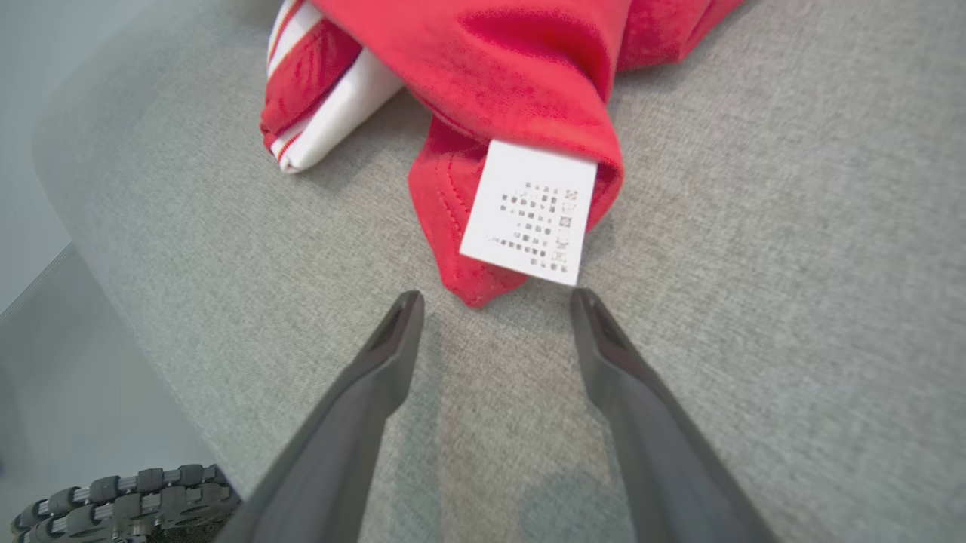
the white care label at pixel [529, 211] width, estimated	2.7 cm.
